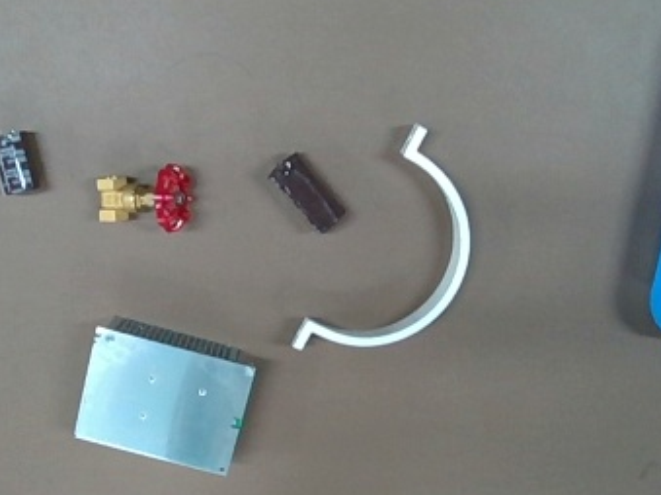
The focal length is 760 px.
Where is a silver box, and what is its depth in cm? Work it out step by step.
Pixel: (166, 394)
Endpoints: (87, 374), (243, 415)
Apparent size = sqrt((243 - 87)**2 + (415 - 374)**2) = 161 px
Physical size ~ 13.0 cm
Distance from the camera = focal length * physical size / apparent size = 760 * 13.0 / 161 = 61.4 cm
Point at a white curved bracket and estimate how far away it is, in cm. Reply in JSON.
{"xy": [414, 322], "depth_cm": 60.2}
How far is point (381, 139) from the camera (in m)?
0.590
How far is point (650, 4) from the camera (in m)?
0.559
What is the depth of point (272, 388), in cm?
63.9
